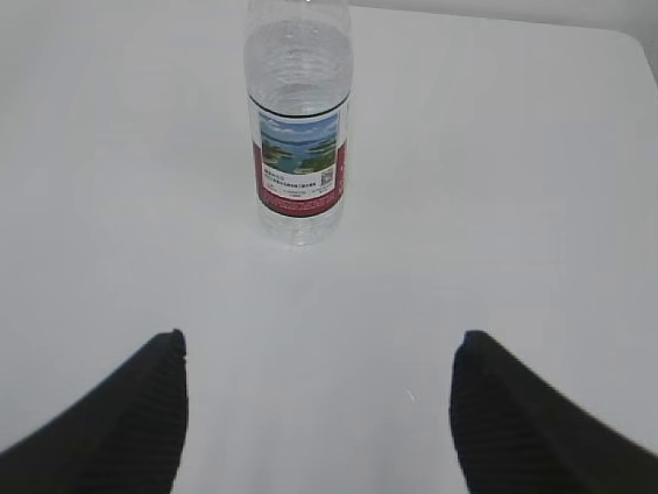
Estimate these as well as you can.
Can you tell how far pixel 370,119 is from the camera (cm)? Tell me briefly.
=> It's roughly 50.9 cm from the lens.
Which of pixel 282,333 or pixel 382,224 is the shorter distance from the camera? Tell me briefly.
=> Pixel 282,333.
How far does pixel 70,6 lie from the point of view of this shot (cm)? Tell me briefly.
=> Roughly 59.3 cm.
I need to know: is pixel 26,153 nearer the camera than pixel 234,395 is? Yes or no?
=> no
